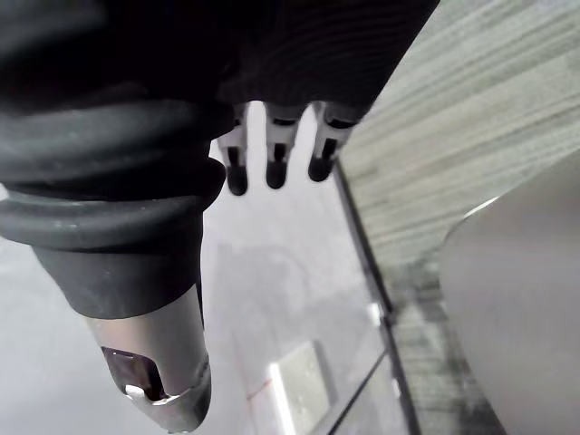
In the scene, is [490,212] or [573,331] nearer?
[573,331]

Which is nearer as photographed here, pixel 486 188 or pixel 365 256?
pixel 486 188

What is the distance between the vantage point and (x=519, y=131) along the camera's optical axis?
0.448 metres

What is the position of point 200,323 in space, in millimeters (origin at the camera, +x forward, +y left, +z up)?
(80, 24, -29)

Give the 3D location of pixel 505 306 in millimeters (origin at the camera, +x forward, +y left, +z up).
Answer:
(124, -101, -37)

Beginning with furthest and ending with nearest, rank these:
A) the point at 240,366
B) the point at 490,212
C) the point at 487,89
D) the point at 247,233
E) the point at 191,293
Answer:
the point at 487,89
the point at 247,233
the point at 240,366
the point at 490,212
the point at 191,293

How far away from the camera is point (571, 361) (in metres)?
0.099

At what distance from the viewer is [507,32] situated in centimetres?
44.9

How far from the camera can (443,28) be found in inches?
19.71

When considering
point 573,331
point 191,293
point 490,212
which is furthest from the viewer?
point 490,212

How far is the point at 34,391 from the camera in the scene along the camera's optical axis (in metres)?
0.140

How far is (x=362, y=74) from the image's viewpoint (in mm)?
74

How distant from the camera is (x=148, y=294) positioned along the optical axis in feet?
0.198

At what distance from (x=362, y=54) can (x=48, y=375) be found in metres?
0.208

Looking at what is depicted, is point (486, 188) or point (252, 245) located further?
point (486, 188)

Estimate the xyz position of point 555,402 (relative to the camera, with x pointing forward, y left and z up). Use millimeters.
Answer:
(103, -107, -70)

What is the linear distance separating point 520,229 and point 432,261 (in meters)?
0.453

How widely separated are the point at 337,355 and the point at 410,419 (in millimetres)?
298

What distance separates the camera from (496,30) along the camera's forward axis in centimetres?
45.7

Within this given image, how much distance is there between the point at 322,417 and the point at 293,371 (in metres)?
0.077

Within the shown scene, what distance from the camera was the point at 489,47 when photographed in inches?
18.24

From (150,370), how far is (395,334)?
610mm

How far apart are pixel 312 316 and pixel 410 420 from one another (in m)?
0.380
